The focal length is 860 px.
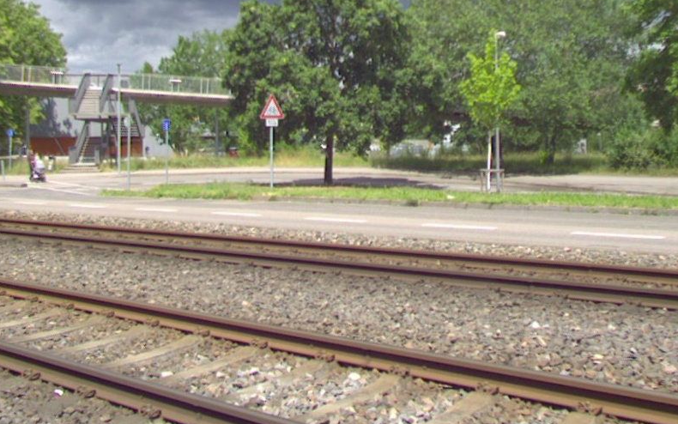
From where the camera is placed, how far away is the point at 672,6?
74.3ft

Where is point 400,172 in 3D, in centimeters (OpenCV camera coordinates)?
(355, -227, 4964)

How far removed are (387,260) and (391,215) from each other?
903 cm

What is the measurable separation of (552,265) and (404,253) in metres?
1.95

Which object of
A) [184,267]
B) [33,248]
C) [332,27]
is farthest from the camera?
[332,27]

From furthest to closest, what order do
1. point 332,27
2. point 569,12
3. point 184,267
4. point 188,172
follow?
point 188,172 > point 569,12 > point 332,27 > point 184,267

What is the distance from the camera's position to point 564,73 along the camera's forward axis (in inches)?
1742

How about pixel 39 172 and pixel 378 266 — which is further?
pixel 39 172

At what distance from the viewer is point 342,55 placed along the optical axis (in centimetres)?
3618

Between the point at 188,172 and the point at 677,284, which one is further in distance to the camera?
the point at 188,172

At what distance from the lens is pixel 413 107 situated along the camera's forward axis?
3892cm

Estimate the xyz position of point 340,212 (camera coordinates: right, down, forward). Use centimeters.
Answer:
(3, 0, 2057)

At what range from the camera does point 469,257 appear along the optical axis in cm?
1002

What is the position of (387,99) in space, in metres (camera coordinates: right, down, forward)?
(2.21, -4.99, 38.83)

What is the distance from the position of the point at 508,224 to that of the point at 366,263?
263 inches

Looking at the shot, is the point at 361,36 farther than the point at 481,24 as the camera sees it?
No

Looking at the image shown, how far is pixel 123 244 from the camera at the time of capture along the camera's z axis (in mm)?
11695

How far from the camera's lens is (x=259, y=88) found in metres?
34.6

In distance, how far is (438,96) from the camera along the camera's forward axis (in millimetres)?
38028

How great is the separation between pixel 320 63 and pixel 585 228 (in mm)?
24757

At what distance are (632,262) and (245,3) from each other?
29.1 meters

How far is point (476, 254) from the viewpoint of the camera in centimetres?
1056

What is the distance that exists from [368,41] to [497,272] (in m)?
27.1
